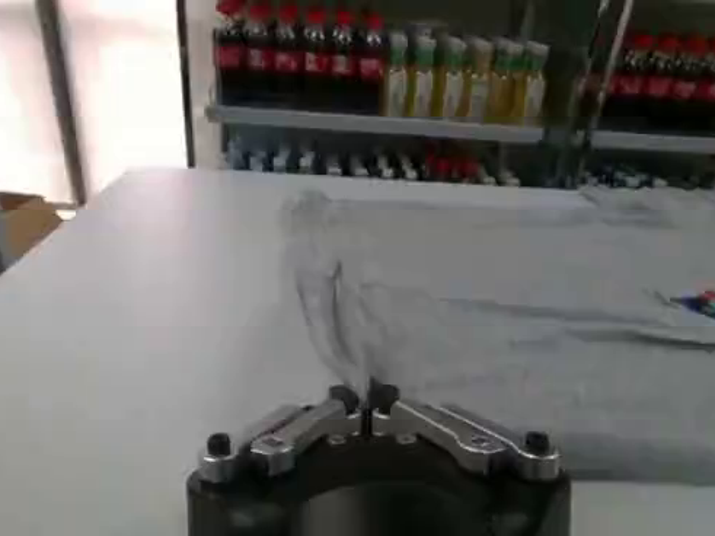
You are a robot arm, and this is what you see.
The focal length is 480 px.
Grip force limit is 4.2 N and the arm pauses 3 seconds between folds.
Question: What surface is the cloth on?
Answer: A white table.

Question: Depth reading at the spot at (318, 162)?
Answer: 1373 millimetres

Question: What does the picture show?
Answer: A robot gripper pinches a grey cloth spread over a white table, with shelves of bottled drinks behind it.

Question: The point at (522, 306) vs the spot at (471, 241), which is nearer the lens?
Answer: the point at (522, 306)

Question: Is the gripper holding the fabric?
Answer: Yes, by its edge.

Question: Please identify which of the spot at (191, 217) and the spot at (363, 274) is nearest the camera.
Answer: the spot at (363, 274)

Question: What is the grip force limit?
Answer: The grip force limit is 4.2 N.

